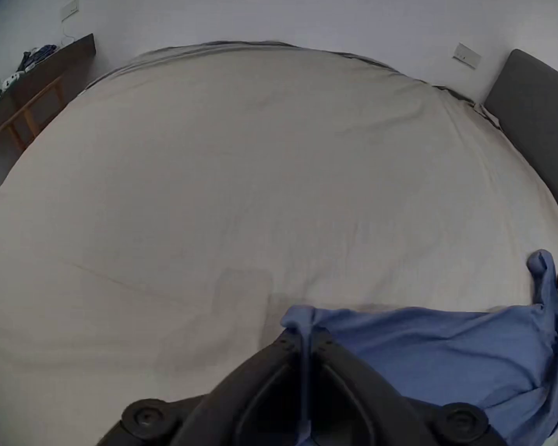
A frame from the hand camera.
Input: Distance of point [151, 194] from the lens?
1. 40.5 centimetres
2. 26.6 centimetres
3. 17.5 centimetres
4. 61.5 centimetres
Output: 2
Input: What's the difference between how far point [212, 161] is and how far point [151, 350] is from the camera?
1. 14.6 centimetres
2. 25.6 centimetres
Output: 1
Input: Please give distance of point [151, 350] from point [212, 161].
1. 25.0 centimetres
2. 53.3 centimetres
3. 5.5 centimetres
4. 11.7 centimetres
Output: 1
